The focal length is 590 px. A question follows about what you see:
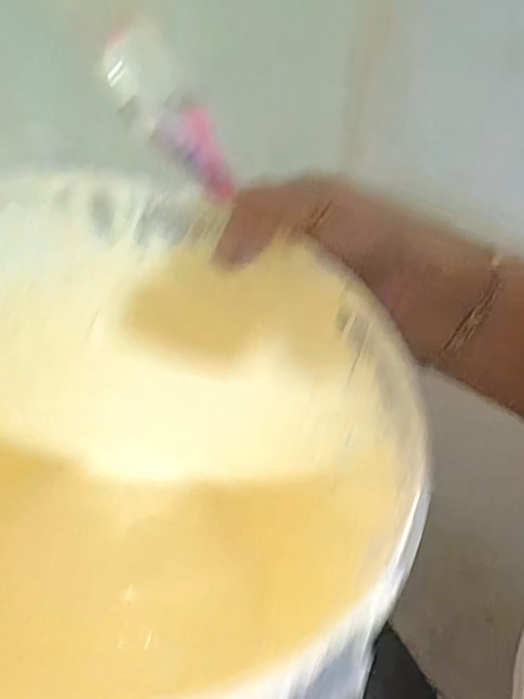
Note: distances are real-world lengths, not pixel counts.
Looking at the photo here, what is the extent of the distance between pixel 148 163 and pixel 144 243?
34mm

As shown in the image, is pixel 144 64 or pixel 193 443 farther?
pixel 193 443

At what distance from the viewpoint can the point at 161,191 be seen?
0.258m

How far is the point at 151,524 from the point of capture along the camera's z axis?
34.7 centimetres

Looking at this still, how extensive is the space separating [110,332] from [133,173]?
0.086 m

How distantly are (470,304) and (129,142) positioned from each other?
0.218m

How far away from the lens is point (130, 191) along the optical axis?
10.20 inches

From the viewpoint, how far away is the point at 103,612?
0.334 metres

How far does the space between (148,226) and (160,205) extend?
11 millimetres

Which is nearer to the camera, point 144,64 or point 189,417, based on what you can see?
point 144,64

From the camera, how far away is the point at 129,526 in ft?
1.138

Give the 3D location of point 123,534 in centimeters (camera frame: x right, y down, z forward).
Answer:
(-8.1, 10.9, 34.6)

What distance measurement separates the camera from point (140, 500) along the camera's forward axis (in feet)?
1.145

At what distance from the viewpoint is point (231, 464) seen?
1.125ft

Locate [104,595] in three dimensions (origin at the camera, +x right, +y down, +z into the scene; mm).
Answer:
(-90, 141, 337)

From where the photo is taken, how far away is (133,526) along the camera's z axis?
0.347m

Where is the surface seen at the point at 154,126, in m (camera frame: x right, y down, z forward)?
(-0.045, -0.094, 0.251)

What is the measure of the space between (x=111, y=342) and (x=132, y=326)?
17mm

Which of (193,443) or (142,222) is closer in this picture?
(142,222)

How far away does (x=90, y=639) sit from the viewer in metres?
0.328

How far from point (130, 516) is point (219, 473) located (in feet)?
0.190
